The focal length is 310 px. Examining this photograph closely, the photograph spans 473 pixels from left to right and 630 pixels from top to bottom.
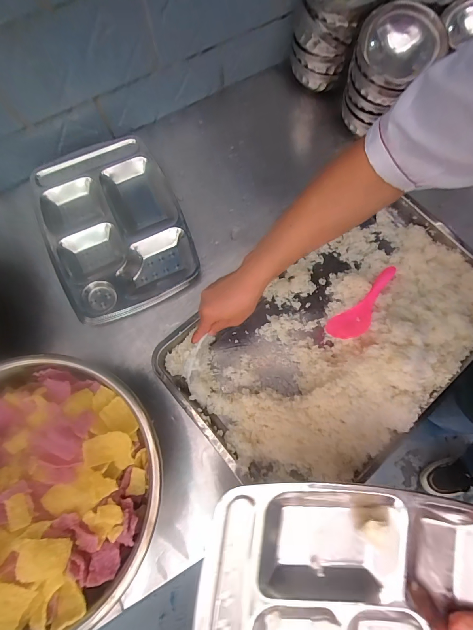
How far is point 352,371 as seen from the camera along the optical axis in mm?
515

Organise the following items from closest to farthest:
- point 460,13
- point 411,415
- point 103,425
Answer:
point 103,425, point 411,415, point 460,13

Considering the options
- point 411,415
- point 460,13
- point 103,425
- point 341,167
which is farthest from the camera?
point 460,13

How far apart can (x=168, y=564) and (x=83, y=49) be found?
85.6cm

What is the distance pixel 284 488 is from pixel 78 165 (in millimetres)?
673

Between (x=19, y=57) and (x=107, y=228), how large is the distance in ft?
0.905

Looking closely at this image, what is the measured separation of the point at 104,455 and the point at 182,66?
0.731 meters

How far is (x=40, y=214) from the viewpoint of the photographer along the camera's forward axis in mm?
610

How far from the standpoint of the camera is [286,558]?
35.6 centimetres

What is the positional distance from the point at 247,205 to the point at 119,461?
21.01 inches

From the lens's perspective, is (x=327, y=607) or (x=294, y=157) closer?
(x=327, y=607)

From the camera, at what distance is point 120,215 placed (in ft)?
2.041

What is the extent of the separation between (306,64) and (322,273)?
0.435 meters

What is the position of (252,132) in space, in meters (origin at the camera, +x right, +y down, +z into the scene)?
(0.037, -0.426, 0.730)

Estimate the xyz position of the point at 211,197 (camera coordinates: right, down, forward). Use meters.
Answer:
(-0.054, -0.255, 0.674)

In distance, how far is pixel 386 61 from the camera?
0.549 m

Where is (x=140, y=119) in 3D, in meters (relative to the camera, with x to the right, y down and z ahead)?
(-0.208, -0.423, 0.674)

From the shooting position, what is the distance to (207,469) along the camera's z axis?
1.778 feet

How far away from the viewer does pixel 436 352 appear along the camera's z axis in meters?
0.553

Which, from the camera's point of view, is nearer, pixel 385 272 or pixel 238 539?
pixel 238 539

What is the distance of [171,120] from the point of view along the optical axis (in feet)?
2.303

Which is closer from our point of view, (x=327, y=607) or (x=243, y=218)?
(x=327, y=607)

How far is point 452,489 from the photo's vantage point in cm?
102.0
